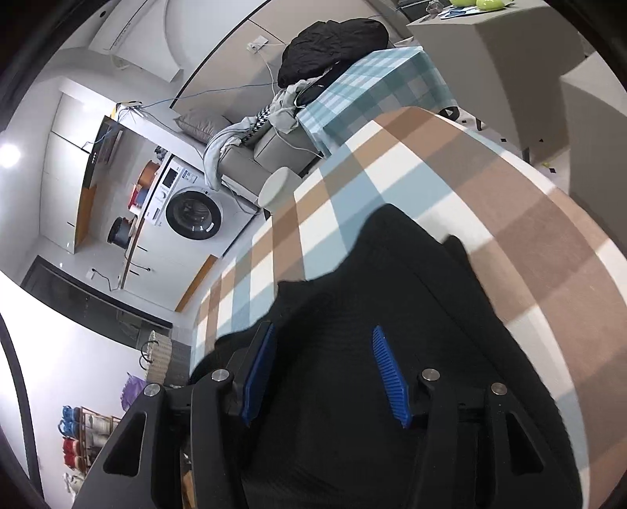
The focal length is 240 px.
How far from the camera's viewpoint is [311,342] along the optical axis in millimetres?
224

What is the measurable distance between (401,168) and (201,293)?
96.27 inches

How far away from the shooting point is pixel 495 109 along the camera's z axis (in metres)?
0.432

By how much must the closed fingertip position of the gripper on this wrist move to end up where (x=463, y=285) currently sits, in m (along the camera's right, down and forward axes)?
(0.098, -0.026, 0.020)

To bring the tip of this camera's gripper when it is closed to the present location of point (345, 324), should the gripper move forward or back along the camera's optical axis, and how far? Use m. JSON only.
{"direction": "forward", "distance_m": 0.084}

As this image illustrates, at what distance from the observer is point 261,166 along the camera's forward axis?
1477mm

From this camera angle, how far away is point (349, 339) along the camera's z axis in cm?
20.4

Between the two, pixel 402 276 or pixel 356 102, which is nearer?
pixel 402 276

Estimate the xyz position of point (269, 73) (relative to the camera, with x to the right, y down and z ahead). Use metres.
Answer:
(-0.479, -1.789, 1.607)

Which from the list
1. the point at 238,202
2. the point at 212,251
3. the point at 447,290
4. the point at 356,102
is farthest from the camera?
the point at 212,251

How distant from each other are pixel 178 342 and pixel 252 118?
1679mm

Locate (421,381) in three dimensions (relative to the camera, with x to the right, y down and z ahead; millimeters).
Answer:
(32, 36, 67)

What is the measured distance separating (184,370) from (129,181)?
7.050 feet

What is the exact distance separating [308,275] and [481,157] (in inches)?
9.71

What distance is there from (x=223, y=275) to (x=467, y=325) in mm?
517

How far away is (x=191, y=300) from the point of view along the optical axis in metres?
2.484

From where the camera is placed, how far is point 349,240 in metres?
0.278

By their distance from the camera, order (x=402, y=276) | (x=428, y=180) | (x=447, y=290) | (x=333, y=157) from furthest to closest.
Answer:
(x=333, y=157), (x=428, y=180), (x=402, y=276), (x=447, y=290)

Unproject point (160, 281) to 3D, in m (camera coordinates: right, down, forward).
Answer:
(-1.868, 0.130, 2.314)

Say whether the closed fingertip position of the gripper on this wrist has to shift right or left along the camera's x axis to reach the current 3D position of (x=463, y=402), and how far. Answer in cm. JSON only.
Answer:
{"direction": "right", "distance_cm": 4.4}

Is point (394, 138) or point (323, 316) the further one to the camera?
point (394, 138)

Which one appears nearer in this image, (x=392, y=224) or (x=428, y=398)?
(x=428, y=398)

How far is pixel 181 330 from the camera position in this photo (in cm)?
246.8

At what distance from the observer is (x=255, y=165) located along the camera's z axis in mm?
1459

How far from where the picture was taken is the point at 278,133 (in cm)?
131.6

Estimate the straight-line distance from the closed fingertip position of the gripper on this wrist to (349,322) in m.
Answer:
0.086

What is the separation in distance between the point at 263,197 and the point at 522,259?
1.470 m
